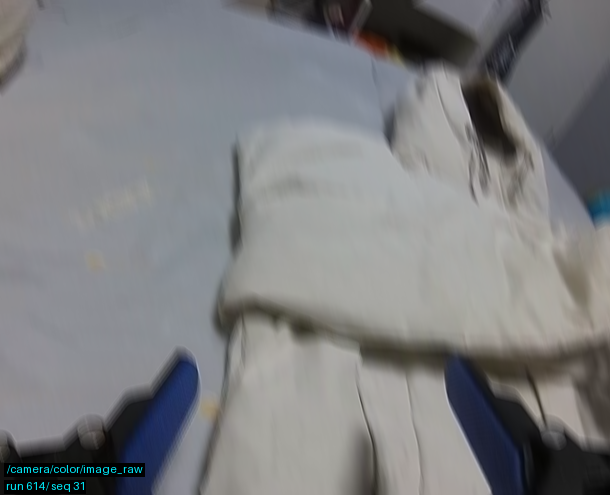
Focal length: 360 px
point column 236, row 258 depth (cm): 21.2
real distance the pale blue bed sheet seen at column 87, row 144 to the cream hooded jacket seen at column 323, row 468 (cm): 32.2
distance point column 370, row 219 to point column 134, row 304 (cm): 16.2
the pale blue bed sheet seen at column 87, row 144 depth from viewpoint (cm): 28.5
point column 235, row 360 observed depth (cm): 17.9
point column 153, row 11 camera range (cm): 64.1
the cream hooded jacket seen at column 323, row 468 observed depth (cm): 12.8
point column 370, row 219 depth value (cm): 24.6
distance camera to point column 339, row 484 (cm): 12.4
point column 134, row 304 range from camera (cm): 19.3
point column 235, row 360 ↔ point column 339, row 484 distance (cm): 8.2
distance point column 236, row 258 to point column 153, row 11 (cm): 75.5
